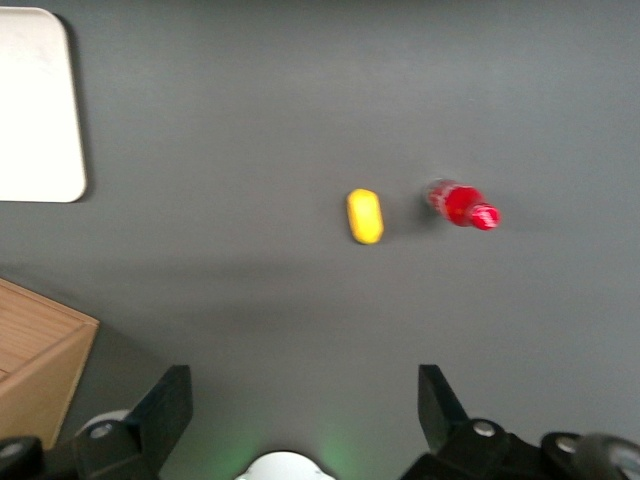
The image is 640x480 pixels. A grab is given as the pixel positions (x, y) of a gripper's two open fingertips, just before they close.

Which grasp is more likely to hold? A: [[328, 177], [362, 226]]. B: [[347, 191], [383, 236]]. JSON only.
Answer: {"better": "B", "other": "finger_hits_object"}

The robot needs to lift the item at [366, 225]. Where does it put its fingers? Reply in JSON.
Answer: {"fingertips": [[344, 218], [385, 212]]}

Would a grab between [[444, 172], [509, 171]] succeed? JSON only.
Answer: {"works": false, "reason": "misses"}

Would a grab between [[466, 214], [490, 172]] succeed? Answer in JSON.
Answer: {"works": false, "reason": "finger_hits_object"}

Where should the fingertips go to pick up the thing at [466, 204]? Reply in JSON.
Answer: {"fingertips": [[460, 232], [483, 191]]}

